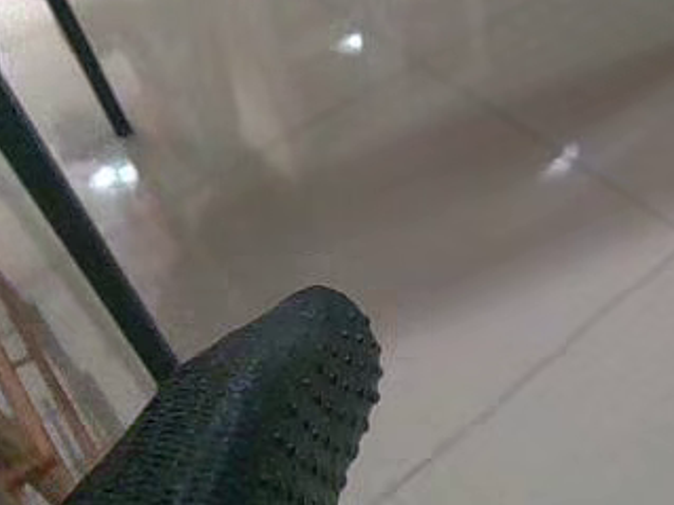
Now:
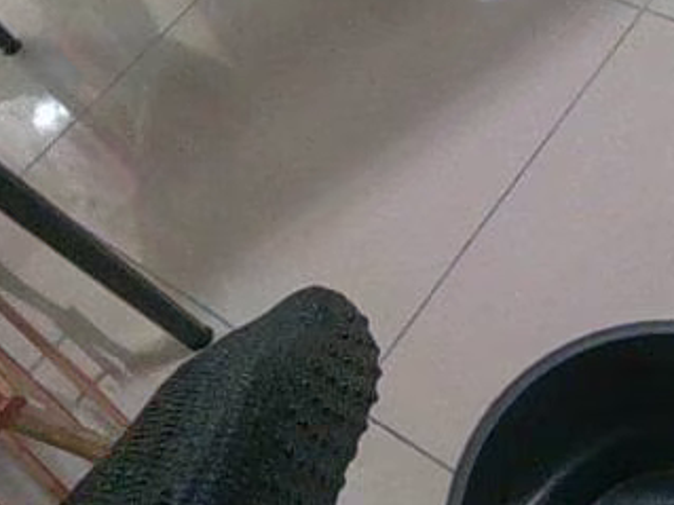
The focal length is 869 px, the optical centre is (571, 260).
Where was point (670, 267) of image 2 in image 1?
[665, 483]
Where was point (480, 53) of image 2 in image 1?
[534, 240]
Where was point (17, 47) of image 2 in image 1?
[126, 129]
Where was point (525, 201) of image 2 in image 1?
[543, 386]
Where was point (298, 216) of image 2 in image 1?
hidden
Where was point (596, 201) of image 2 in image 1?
[609, 403]
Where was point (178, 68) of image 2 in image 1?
[259, 185]
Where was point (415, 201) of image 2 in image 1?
[441, 361]
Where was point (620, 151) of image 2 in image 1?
[641, 361]
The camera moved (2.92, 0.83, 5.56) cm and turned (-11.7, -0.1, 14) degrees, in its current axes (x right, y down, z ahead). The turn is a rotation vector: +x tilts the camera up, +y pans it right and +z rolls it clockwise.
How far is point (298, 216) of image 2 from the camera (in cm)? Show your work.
In image 1: hidden, so can't triangulate
Estimated depth ≈ 89.8 cm
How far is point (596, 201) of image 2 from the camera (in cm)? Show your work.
In image 1: (609, 403)
Lens distortion: small
Without the rotation = (609, 403) rotated by (11.7, 0.1, -14) degrees = (622, 213)
Disparity in x = 622 - 596 = 26 px
Pixels from centre = 622 - 571 = 51 px
Depth = (focal length × move right - pixels from centre × move ahead) / disparity = (869 × 2.92 - 51 × 5.56) / 26 = (2537.48 - 283.56) / 26 = 2253.92 / 26 = 86.7 cm
